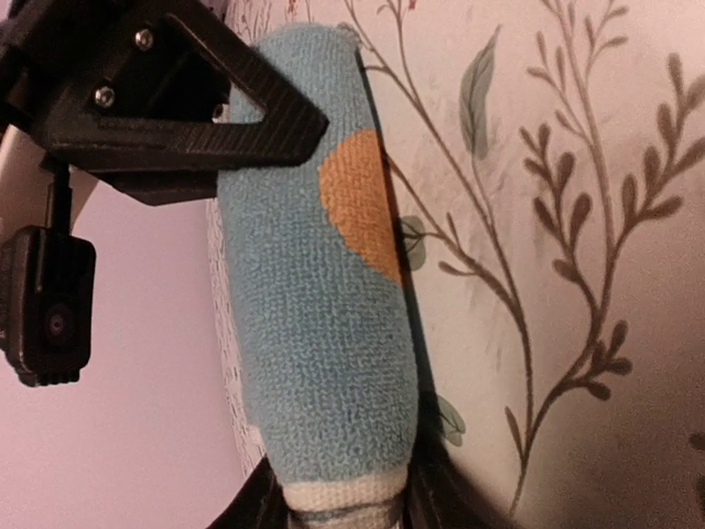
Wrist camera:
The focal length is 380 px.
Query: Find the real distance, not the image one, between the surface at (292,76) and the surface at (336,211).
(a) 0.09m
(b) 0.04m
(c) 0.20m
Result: b
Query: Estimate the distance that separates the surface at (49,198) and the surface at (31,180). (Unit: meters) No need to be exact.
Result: 0.01m
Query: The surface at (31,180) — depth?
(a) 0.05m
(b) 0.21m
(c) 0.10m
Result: c
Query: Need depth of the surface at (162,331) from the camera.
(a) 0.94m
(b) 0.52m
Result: b
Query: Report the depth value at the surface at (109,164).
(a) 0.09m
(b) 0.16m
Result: a
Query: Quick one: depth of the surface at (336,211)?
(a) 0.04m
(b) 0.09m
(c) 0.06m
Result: b
